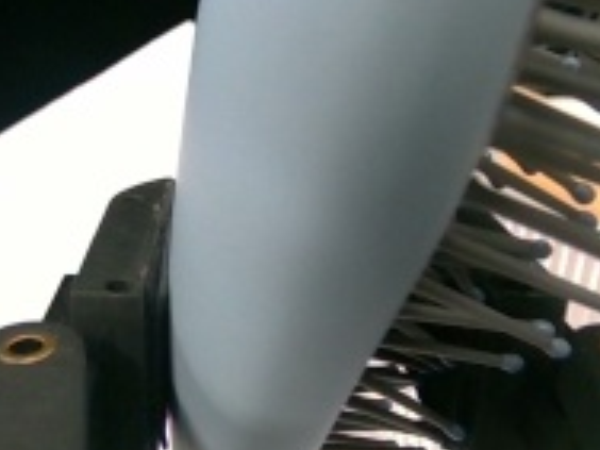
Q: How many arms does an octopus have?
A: Eight arms
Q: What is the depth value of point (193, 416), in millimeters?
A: 81 millimetres.
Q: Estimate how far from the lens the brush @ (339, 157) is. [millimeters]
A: 55 millimetres.
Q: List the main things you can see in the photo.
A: Hairbrush, black gripper parts, white surface, dark background
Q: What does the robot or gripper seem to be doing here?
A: It seems to be gripping or picking up a hairbrush.
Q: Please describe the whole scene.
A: A smooth grey-blue hairbrush fills the middle of the view, with dark, round-tipped bristles sticking out to the right. Black gripper parts are on the left, in front of a bright white surface. The top left corner is very dark, and a bit of orange and a striped pale area show behind the bristles.
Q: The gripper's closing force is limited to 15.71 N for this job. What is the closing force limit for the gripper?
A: The closing force limit is 15.71 N.
